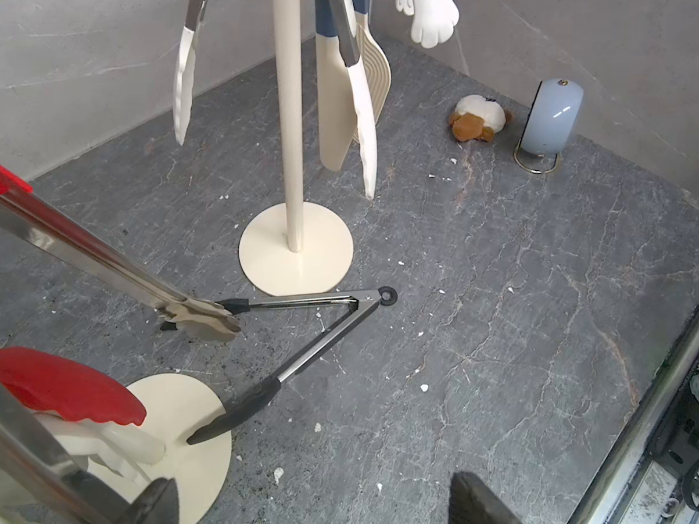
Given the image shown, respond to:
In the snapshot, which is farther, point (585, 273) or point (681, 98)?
point (681, 98)

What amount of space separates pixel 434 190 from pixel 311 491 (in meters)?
0.386

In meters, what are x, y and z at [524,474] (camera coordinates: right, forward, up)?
(0.153, 0.356, -0.178)

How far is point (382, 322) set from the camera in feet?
1.414

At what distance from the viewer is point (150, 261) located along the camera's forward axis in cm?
45.3

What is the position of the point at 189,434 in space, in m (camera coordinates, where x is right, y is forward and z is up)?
(-0.152, 0.346, -0.151)

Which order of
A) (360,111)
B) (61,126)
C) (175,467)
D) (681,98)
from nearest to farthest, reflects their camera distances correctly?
1. (360,111)
2. (175,467)
3. (61,126)
4. (681,98)

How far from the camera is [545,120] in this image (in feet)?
1.751

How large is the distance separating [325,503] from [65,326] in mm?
328

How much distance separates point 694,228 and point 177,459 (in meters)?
0.656

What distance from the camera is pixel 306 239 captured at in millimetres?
486

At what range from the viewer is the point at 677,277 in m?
0.493

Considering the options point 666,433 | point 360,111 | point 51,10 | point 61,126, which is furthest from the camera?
point 61,126

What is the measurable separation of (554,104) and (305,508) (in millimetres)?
522

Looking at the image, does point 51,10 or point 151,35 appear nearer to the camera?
point 51,10

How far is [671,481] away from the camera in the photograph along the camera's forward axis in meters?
0.365

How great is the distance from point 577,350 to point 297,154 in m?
0.345

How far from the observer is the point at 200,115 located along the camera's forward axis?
2.021 ft

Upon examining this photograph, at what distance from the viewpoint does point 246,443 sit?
0.351 m

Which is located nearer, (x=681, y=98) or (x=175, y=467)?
(x=175, y=467)

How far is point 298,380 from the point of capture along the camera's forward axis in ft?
1.272

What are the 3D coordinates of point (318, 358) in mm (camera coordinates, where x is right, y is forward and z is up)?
(-34, 394, -92)

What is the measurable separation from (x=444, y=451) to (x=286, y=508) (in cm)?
15.0
